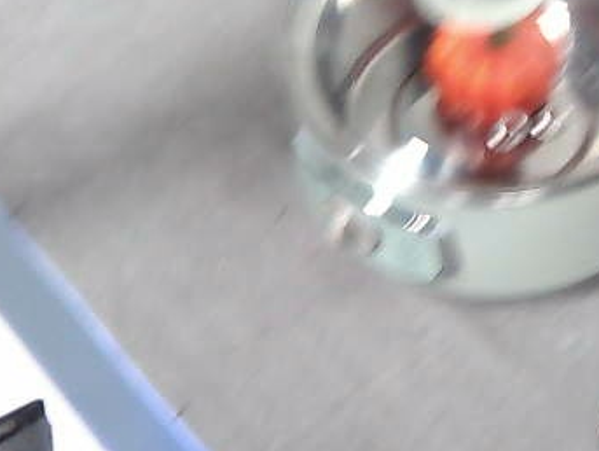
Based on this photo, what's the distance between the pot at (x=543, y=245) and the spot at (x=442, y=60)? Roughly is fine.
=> Roughly 140 millimeters
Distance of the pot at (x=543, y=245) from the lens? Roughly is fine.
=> Roughly 420 millimeters
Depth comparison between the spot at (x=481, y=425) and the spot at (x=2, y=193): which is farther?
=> The spot at (x=2, y=193)
